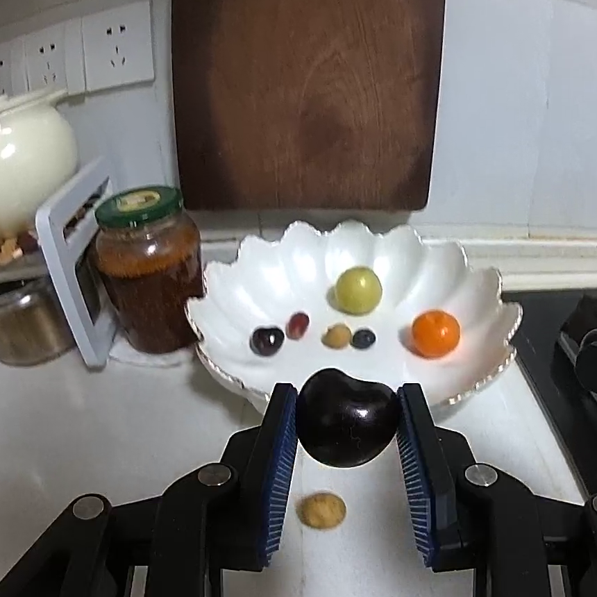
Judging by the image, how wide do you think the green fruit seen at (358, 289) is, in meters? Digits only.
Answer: 0.049
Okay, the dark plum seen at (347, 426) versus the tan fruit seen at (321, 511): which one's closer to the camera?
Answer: dark plum
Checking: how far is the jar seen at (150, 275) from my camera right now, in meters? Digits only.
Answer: 0.333
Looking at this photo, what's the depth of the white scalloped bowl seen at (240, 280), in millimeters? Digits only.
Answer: 414
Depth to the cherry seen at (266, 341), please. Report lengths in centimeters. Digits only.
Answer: 37.2
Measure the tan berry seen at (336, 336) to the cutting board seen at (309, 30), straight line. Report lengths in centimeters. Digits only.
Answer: 29.2
